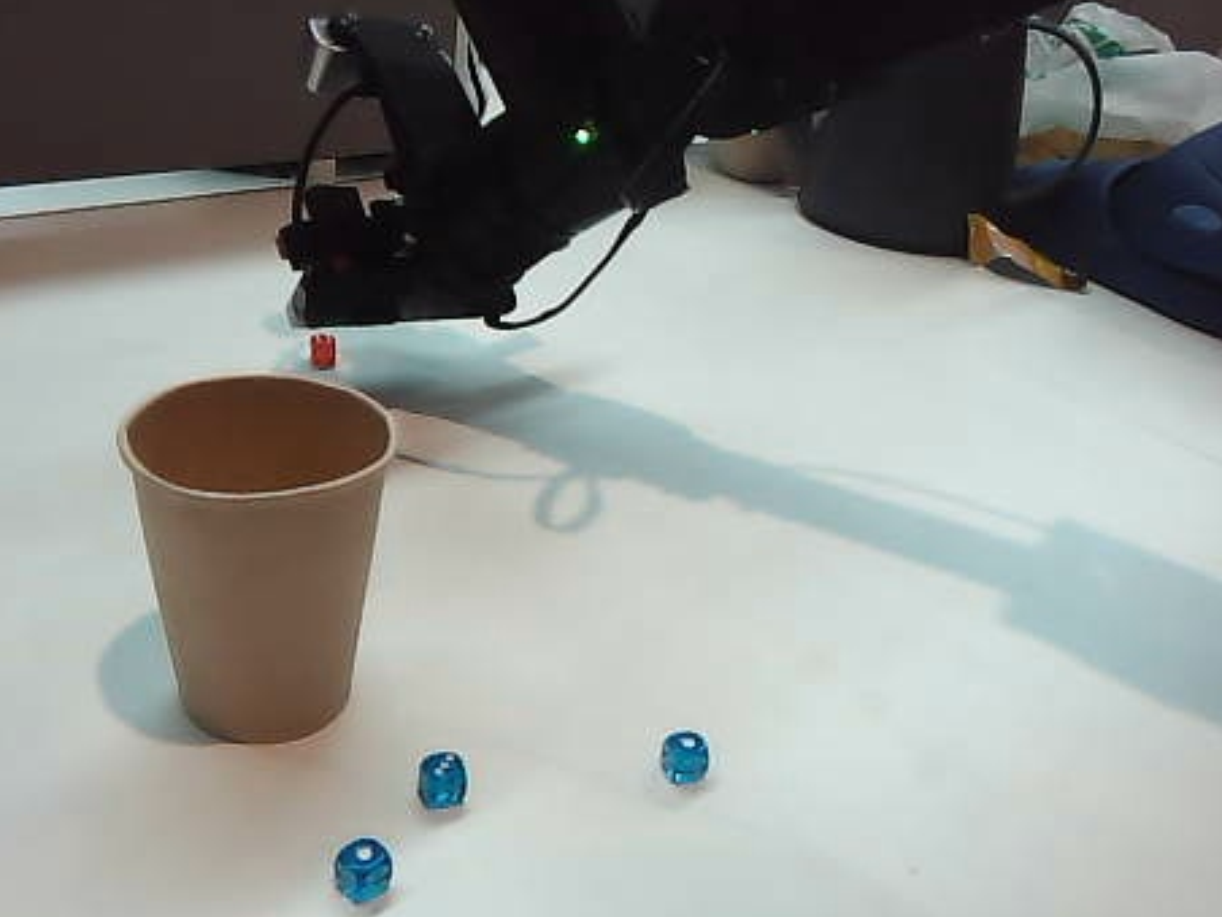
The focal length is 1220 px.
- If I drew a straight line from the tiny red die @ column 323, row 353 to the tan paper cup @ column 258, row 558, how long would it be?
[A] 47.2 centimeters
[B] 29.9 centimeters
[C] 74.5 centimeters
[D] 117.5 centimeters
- B
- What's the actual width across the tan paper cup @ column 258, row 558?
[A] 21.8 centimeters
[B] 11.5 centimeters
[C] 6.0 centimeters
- C
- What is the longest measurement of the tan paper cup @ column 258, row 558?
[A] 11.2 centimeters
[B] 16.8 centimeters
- A
